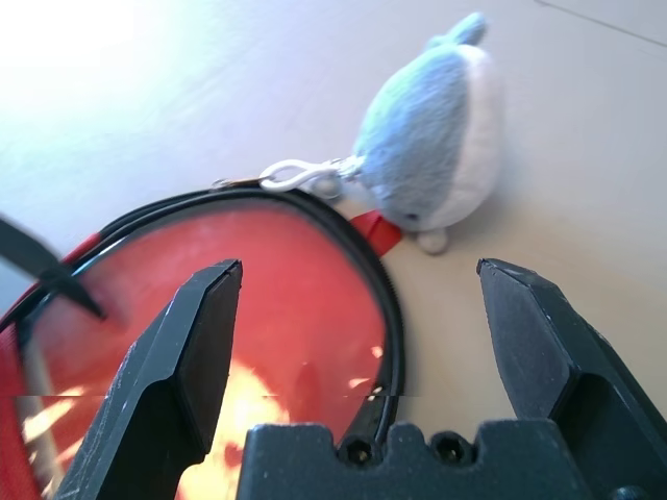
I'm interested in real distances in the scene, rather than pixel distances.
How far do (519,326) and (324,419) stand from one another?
0.109 m

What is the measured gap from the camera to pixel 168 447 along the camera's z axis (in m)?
0.082

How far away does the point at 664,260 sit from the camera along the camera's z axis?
0.221 meters

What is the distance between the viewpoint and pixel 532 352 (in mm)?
88

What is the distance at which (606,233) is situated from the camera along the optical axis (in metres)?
0.234

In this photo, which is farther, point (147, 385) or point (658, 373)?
point (658, 373)

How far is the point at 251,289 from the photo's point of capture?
0.212m

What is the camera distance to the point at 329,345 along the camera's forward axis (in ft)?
0.632

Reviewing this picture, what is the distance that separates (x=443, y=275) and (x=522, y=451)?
0.571ft

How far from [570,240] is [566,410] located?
0.185 m

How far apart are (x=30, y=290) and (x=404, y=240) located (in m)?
0.204

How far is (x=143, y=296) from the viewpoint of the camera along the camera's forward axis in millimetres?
214

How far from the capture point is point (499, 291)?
0.108 meters

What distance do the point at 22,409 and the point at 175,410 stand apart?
0.510 feet

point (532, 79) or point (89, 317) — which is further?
point (532, 79)

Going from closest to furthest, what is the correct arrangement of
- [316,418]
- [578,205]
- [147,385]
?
[147,385]
[316,418]
[578,205]

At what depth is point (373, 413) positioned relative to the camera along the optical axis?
0.576 ft

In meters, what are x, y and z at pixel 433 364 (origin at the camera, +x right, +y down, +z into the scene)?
(0.051, 0.056, 0.199)

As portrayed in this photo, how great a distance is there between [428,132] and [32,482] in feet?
0.744

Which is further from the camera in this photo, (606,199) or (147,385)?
(606,199)

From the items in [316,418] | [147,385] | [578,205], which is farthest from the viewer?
[578,205]

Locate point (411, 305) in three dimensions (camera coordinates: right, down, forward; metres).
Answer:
(0.044, 0.030, 0.217)

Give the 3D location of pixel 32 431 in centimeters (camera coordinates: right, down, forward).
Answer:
(-13.1, 8.1, 18.1)
